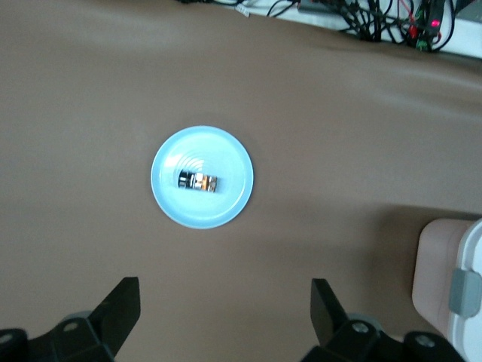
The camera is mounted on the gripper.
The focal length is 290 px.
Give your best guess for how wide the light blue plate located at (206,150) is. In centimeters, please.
18.7 cm
